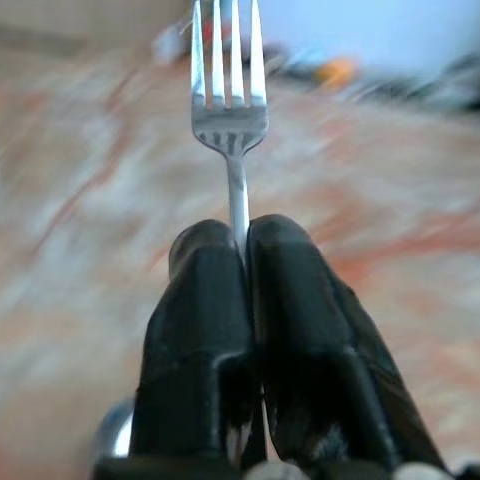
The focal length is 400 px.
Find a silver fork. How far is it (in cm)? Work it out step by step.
Position in the image: (230, 129)
Edge pixels: (194, 134), (266, 132)
Size in the image = sqrt((266 - 194)^2 + (134 - 132)^2) = 72 px
Actual size: about 2.1 cm
Distance = focal length * actual size / size in the image = 400 * 2.1 / 72 = 11.7 cm
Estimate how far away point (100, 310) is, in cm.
26.1
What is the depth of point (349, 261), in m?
0.320
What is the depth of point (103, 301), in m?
0.268
